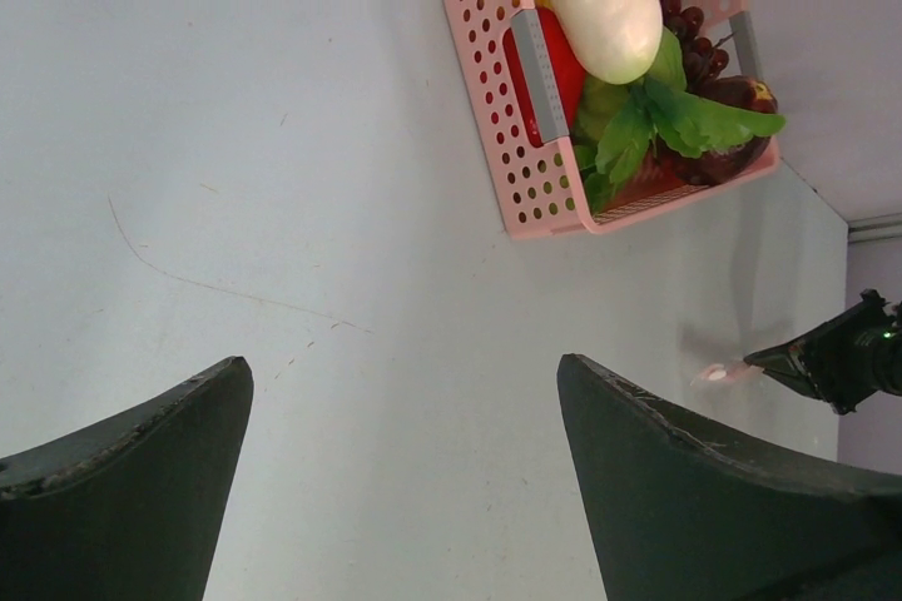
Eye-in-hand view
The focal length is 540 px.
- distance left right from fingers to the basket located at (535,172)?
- right 3.5 in
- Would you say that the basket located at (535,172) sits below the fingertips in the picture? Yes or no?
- no
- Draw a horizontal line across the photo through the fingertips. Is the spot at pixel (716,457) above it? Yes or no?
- no
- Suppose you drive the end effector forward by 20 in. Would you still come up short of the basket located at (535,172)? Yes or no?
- no
